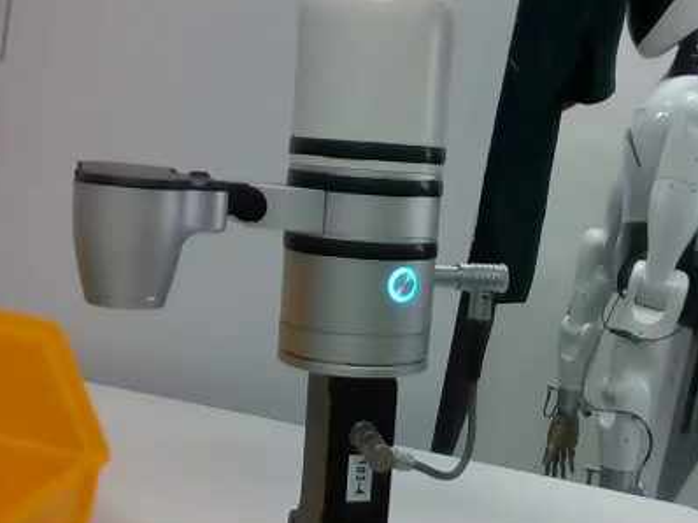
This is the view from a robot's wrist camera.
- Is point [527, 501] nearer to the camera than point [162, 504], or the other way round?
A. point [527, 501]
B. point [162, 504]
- B
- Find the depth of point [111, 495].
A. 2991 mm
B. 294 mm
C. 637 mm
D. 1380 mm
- C
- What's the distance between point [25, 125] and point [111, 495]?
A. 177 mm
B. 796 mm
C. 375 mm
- C
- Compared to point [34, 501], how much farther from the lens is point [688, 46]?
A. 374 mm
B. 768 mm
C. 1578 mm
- C
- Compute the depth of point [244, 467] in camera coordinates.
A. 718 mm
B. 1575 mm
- A
